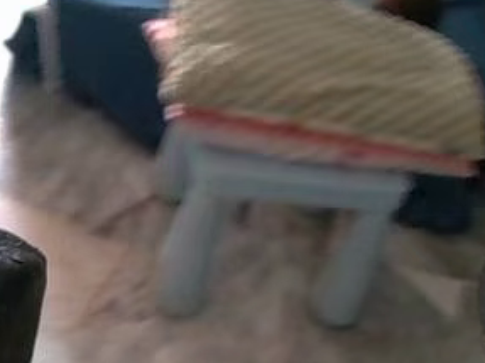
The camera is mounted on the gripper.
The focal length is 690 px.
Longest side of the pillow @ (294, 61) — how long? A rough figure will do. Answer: 0.40 metres.
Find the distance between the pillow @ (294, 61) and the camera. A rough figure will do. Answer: 0.83 metres.
